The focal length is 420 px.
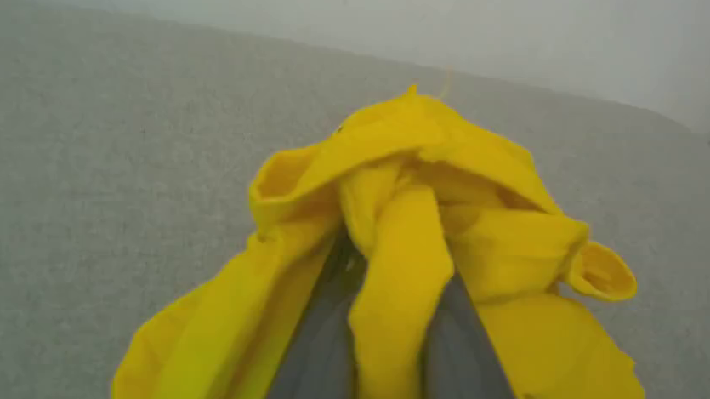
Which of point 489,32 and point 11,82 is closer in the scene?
point 11,82

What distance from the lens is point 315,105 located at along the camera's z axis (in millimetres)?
302

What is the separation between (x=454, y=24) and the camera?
0.530 metres

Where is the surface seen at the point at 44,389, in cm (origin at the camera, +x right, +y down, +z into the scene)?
(-10.1, 6.1, 15.0)

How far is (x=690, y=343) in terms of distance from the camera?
250mm

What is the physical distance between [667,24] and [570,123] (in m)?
0.376

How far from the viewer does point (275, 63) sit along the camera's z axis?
33.6cm

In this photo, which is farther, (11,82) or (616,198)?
(616,198)

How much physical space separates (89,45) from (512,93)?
0.390 metres

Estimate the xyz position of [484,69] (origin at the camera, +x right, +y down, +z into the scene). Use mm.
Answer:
(192, -193, 598)

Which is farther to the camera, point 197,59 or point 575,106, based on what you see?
point 575,106

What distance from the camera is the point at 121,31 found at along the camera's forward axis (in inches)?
12.28

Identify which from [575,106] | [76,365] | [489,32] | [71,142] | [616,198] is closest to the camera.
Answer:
[76,365]

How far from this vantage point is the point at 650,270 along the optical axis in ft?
0.929

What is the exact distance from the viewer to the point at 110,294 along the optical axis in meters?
0.175

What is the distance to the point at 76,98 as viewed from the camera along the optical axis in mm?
246

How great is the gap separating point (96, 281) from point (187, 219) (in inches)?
1.71

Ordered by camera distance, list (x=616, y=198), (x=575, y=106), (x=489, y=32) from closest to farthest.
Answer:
(x=616, y=198), (x=575, y=106), (x=489, y=32)

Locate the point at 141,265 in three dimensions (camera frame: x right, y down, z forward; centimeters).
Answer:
(-8.7, 2.7, 18.6)

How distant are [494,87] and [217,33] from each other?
28.6 cm

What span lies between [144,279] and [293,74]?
20.0 cm

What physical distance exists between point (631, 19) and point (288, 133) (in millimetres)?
607

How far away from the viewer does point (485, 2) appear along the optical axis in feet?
1.678
